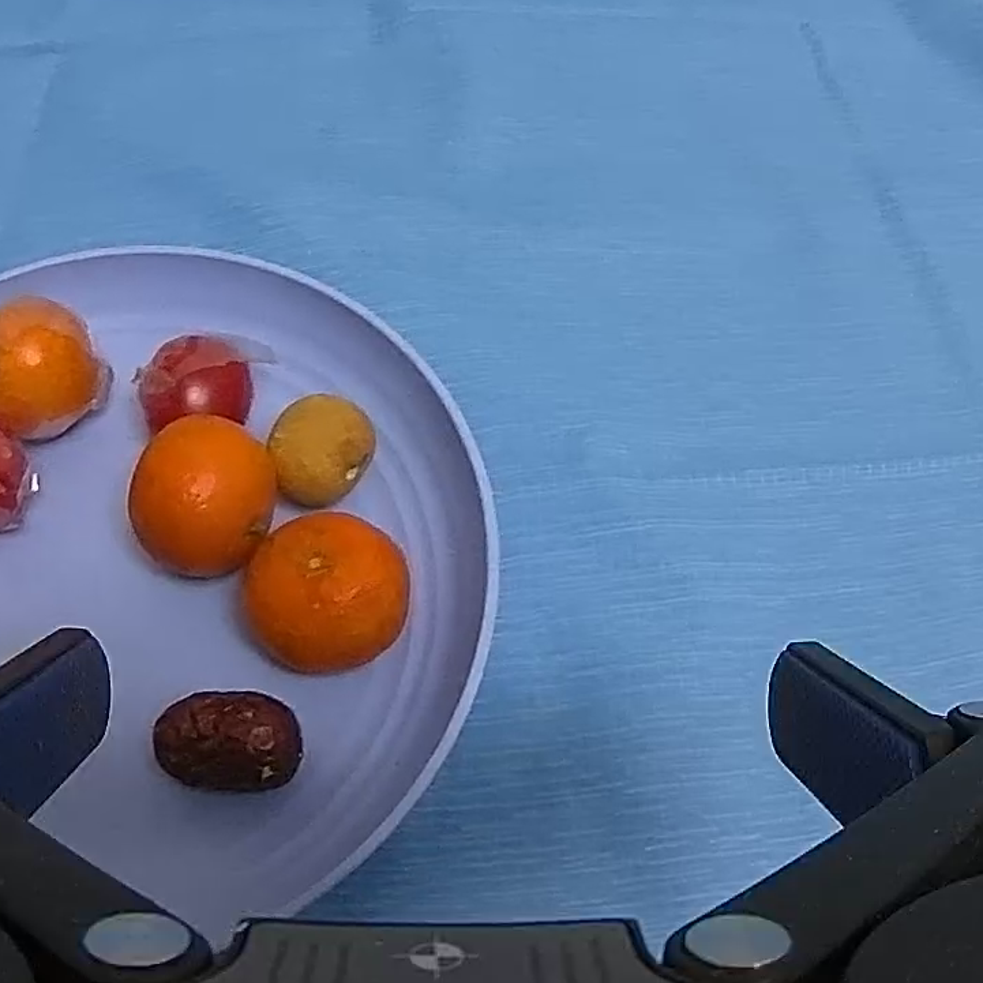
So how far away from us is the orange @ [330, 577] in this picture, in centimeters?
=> I'd say 21.4 centimeters.
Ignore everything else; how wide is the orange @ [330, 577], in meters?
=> 0.036 meters, roughly.
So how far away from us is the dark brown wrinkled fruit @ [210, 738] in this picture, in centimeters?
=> Somewhere near 20.1 centimeters.
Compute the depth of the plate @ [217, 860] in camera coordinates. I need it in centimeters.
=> It's roughly 19.9 centimeters from the lens.
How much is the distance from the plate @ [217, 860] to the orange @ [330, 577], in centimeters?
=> About 6.7 centimeters, straight-line.
